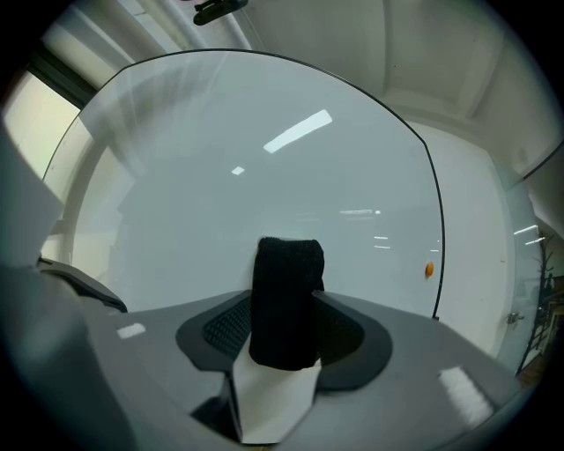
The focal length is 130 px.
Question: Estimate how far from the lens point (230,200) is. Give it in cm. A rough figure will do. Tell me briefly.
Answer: Approximately 13 cm.

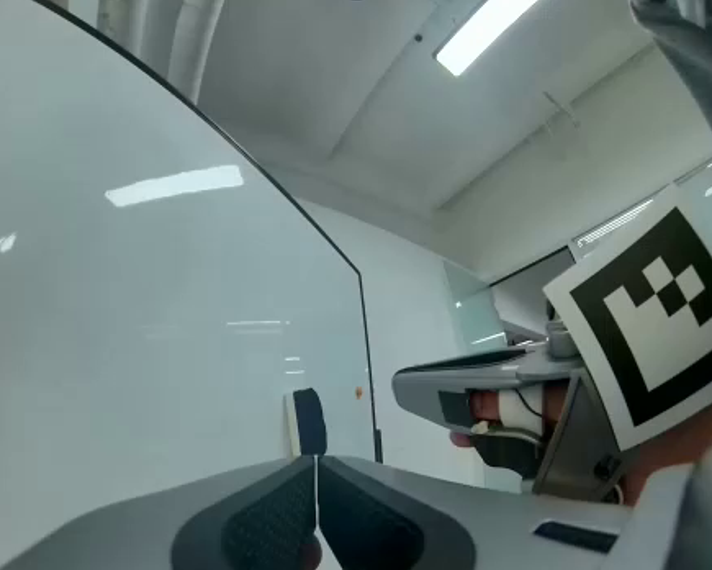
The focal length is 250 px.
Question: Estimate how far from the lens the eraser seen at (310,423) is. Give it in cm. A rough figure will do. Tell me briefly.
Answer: Approximately 37 cm.

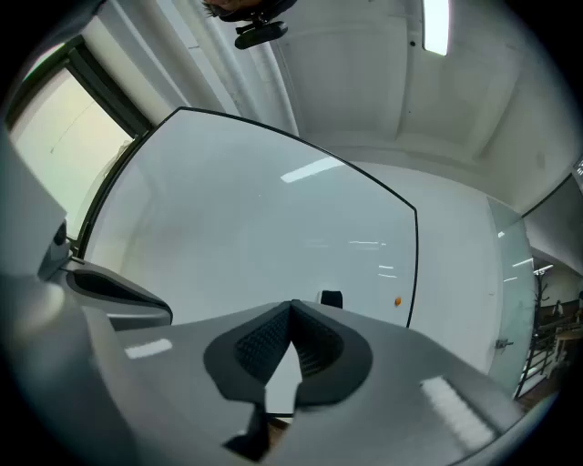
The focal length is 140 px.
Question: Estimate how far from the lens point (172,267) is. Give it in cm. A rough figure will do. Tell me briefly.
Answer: Approximately 25 cm.

